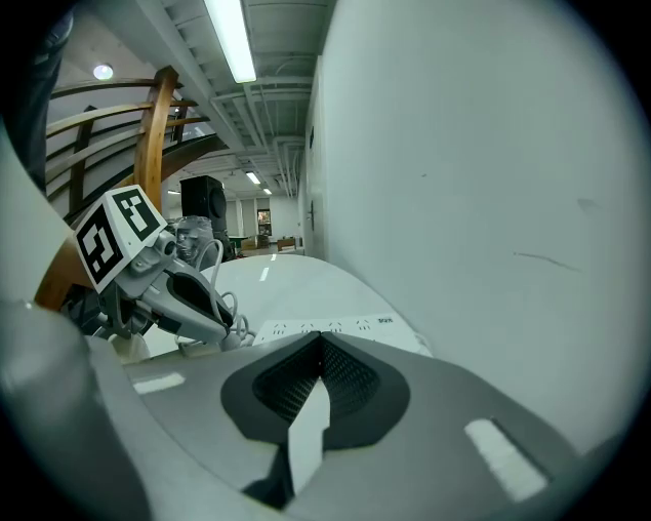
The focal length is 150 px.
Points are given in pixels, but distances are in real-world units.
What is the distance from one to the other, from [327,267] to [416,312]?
392 millimetres

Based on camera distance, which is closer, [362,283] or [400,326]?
[400,326]

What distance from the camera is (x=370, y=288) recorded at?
405 mm

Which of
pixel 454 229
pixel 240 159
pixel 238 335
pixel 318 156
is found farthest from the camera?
pixel 240 159

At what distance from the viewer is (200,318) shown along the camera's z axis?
131mm

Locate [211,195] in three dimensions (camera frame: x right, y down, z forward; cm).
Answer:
(-164.2, -93.7, 184.1)

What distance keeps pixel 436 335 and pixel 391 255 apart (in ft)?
0.56

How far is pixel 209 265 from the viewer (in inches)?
57.67

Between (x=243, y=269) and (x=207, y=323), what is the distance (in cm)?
52.8

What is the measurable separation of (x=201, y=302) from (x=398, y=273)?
0.33 m

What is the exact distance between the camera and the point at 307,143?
1639 millimetres

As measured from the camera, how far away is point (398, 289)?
29.1 centimetres

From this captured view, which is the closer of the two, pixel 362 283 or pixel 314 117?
pixel 362 283

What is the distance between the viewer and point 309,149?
1510mm

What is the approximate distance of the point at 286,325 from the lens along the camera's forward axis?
230 millimetres

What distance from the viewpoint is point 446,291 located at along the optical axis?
0.18m

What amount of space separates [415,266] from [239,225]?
4.79 meters

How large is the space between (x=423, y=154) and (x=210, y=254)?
1944 millimetres

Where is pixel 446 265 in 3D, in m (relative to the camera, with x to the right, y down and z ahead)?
(0.161, 0.007, 0.176)

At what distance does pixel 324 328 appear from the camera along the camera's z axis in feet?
0.73

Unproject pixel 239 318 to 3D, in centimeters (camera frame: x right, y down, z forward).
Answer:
(-12.9, 8.8, 20.9)

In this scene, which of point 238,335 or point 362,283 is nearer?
point 238,335

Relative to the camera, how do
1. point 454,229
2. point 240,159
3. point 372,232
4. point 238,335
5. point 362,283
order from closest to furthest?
point 454,229, point 238,335, point 372,232, point 362,283, point 240,159
